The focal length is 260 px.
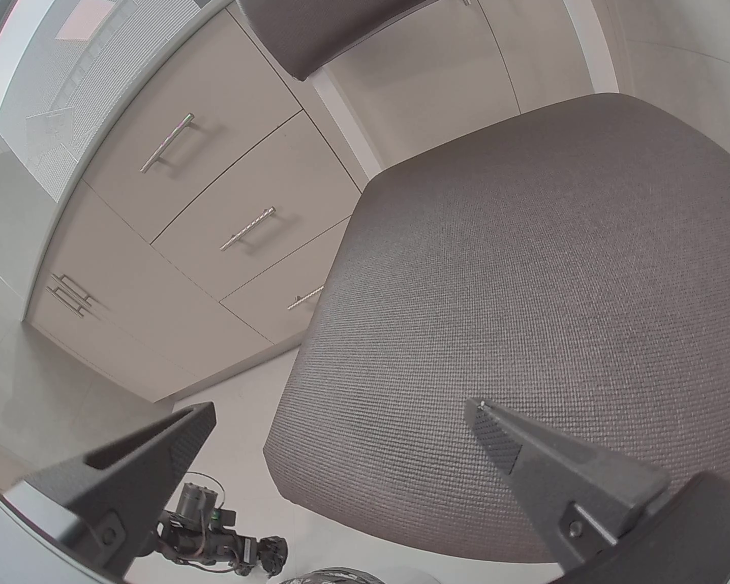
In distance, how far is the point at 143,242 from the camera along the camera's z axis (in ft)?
1.52

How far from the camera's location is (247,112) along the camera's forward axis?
1.172ft

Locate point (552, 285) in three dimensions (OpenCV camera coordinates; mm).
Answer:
(93, -2, 117)

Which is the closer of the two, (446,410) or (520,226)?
(446,410)

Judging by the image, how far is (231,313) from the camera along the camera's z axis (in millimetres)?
654

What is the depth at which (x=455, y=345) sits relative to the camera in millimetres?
126

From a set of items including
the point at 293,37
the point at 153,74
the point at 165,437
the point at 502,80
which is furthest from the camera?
the point at 502,80

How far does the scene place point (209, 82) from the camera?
1.004ft

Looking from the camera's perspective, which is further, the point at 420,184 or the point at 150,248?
the point at 150,248

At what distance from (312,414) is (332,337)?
53 millimetres

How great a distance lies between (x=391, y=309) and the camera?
0.17 meters

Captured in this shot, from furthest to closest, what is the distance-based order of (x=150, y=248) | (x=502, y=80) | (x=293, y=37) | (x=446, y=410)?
(x=150, y=248)
(x=502, y=80)
(x=293, y=37)
(x=446, y=410)

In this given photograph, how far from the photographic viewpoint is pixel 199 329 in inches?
26.45

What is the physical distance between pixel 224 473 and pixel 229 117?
94.9cm

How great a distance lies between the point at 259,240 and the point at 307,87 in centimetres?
31.8

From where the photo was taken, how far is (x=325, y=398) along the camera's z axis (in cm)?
14.5

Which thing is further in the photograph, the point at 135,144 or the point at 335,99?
the point at 135,144

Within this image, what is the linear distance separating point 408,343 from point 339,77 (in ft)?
1.43

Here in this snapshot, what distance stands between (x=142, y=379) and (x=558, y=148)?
4.255ft

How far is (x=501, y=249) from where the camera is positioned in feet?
0.49

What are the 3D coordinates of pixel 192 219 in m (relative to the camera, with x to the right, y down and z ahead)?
(-0.354, -0.147, 0.463)

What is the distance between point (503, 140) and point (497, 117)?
0.996 feet

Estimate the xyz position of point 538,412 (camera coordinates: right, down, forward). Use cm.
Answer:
(6.7, 4.6, 8.8)
